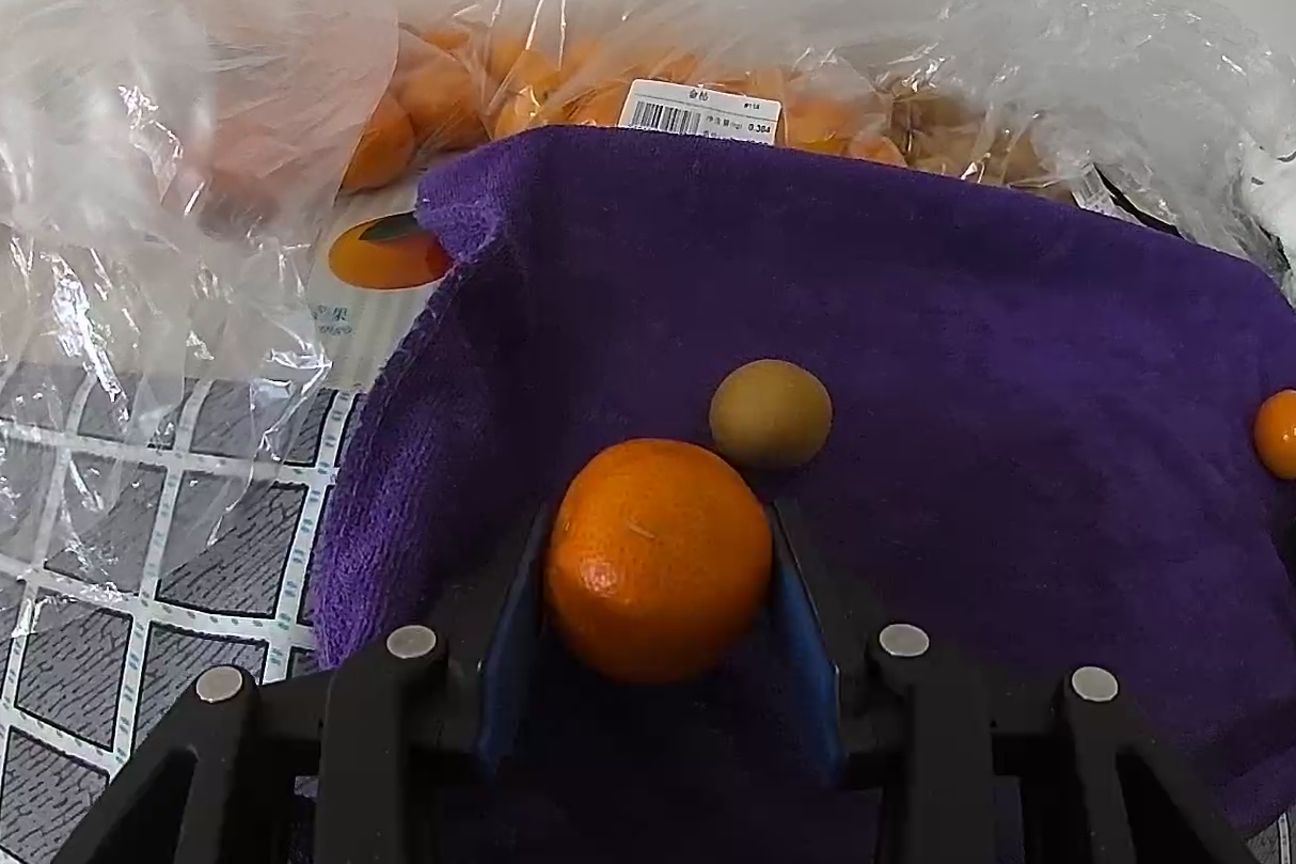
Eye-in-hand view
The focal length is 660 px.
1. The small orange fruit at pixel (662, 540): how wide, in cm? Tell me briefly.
Probably around 3.5 cm.
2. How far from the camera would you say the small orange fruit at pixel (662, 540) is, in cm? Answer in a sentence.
The camera is 9.6 cm from the small orange fruit at pixel (662, 540).
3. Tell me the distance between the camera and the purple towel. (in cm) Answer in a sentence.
Its depth is about 15.8 cm.
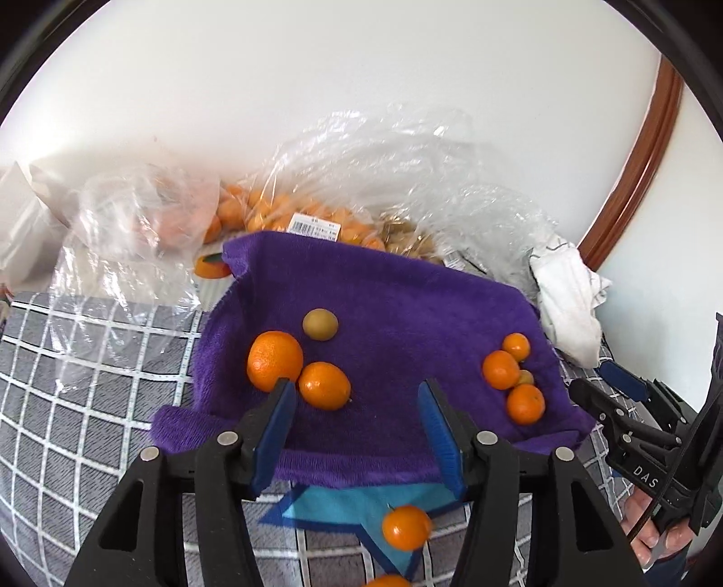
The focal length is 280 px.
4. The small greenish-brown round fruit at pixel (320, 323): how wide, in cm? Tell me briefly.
Probably around 2.8 cm.
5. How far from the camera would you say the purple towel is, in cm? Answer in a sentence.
The camera is 27.6 cm from the purple towel.
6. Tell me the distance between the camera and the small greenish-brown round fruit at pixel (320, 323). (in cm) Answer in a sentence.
Its depth is about 21.7 cm.
